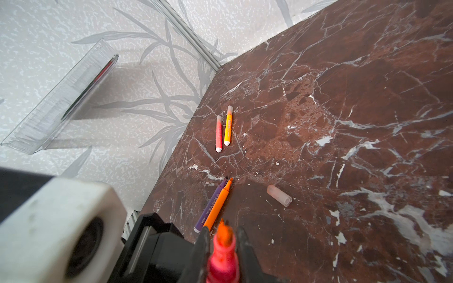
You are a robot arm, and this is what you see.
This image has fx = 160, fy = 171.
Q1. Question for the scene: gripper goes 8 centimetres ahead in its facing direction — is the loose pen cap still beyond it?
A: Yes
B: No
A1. A: Yes

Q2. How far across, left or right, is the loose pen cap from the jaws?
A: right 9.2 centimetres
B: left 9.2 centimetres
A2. A: right 9.2 centimetres

